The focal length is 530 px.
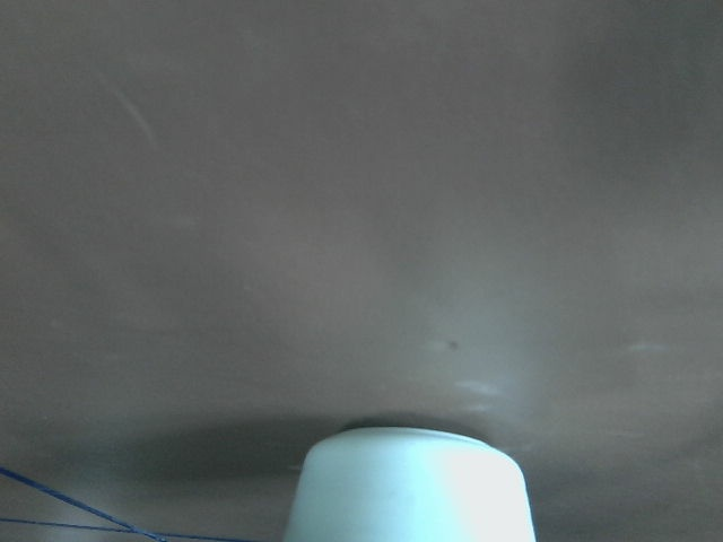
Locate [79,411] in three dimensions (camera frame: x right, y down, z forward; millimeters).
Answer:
(-83, 41, 155)

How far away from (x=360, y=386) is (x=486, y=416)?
0.032 metres

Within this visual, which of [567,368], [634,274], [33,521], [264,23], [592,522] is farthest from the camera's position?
[33,521]

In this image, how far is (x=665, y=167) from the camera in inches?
2.47

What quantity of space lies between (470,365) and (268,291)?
0.145ft

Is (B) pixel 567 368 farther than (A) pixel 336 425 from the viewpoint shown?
No

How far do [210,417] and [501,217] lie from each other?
108 mm

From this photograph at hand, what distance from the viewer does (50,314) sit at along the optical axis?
10.8 centimetres

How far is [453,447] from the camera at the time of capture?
120 mm

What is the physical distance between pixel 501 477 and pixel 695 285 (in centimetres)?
6.5

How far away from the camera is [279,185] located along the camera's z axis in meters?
0.072

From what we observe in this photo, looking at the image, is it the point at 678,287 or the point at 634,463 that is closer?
the point at 678,287

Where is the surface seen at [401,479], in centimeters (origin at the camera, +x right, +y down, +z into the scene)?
(0.8, 4.4, 11.2)

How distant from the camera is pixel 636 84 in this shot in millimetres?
55

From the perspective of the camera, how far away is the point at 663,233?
0.235 feet

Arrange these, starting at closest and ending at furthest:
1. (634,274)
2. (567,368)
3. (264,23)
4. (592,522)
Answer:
(264,23), (634,274), (567,368), (592,522)

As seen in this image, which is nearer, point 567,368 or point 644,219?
point 644,219

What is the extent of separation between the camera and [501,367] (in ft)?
0.351

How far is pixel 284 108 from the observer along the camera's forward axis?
0.202 ft

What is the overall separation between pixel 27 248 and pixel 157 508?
8.42 inches

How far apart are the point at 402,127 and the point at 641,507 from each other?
6.89 inches

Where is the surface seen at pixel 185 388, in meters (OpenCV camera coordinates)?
(-0.044, 0.029, 0.132)

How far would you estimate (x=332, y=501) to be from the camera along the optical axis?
114mm
